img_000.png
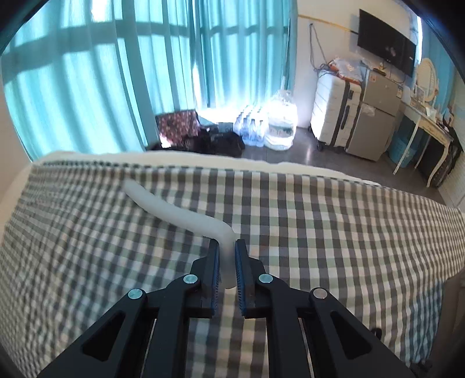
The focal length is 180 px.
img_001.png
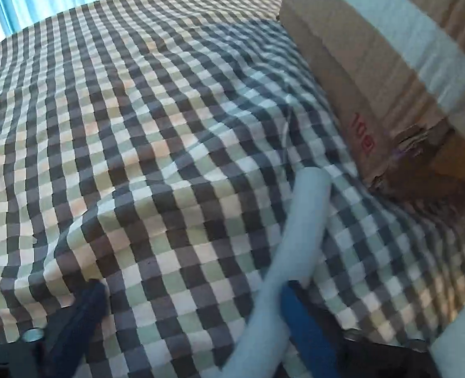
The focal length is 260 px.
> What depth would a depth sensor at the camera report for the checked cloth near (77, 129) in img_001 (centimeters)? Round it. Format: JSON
{"value_cm": 14}
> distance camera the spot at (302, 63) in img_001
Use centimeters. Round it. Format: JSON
{"value_cm": 22}
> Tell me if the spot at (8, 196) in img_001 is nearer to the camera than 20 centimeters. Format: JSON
{"value": true}
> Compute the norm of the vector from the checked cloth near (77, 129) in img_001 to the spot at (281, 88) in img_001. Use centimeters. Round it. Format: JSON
{"value_cm": 15}
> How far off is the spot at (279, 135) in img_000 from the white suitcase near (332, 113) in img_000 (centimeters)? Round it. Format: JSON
{"value_cm": 46}
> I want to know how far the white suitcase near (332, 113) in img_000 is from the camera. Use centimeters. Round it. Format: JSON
{"value_cm": 105}
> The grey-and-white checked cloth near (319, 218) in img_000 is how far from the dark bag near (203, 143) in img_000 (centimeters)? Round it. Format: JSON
{"value_cm": 112}
